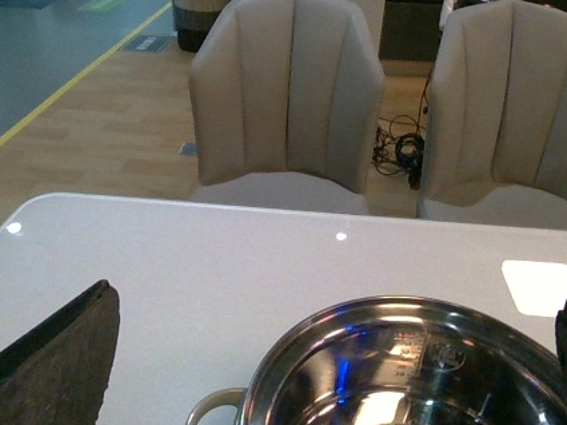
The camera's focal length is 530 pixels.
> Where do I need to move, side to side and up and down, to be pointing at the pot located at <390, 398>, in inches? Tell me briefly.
Just 2.9 inches to the right and 11.1 inches down.
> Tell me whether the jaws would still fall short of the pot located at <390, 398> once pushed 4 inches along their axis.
yes
